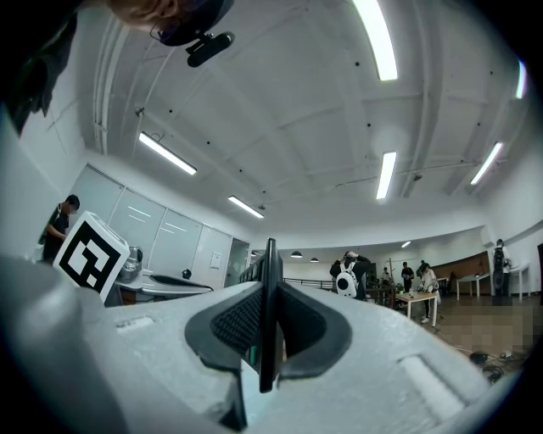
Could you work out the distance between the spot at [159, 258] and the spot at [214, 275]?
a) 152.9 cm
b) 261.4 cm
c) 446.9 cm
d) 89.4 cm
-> a
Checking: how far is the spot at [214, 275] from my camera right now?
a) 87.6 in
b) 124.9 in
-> b
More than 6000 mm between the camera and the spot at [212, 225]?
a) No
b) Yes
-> a
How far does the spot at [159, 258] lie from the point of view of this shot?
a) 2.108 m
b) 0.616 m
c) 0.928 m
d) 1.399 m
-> a
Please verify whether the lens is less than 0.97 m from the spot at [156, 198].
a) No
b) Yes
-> a
